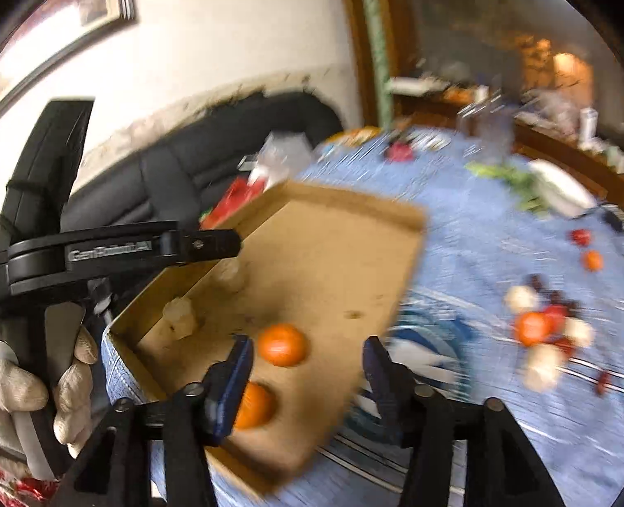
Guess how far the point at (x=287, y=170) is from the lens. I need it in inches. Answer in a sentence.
The camera's distance to the point at (x=287, y=170) comes out to 30.1in.
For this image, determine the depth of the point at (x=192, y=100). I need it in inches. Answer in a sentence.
The depth of the point at (x=192, y=100) is 38.9in.
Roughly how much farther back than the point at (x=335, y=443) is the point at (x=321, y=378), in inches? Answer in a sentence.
The range offset of the point at (x=321, y=378) beyond the point at (x=335, y=443) is 1.4in.
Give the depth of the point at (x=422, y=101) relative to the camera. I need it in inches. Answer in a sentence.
Looking through the camera, the point at (x=422, y=101) is about 38.1in away.
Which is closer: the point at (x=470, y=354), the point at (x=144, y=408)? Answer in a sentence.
Of the two, the point at (x=470, y=354) and the point at (x=144, y=408), the one nearest the camera is the point at (x=144, y=408).
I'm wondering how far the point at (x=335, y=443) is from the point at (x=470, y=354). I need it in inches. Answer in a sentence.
In the real scene, the point at (x=470, y=354) and the point at (x=335, y=443) are separated by 5.0in, point to point.
